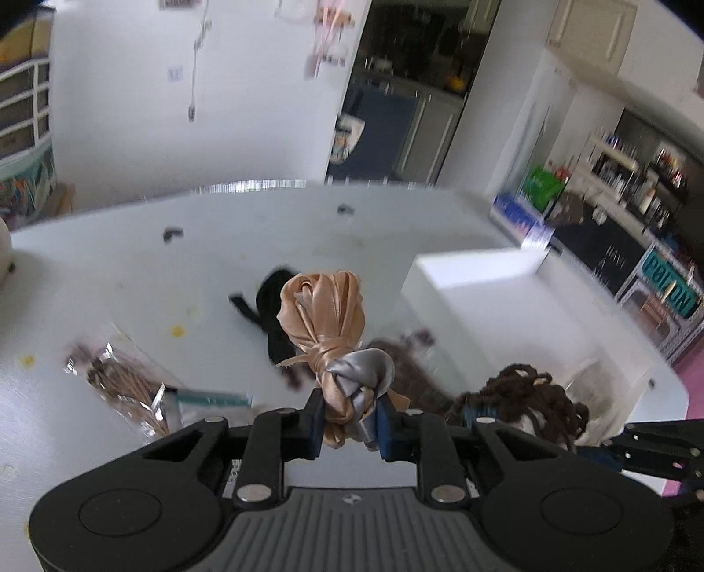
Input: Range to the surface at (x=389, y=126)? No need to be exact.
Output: The depth is 1.37 meters.
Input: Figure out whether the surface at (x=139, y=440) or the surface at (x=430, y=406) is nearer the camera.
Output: The surface at (x=139, y=440), I think.
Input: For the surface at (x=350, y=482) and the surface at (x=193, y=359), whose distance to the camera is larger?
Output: The surface at (x=193, y=359).
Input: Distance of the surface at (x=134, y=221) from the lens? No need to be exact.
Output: That's 0.36 meters.
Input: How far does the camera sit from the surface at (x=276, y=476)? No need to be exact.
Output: The depth is 0.07 meters.
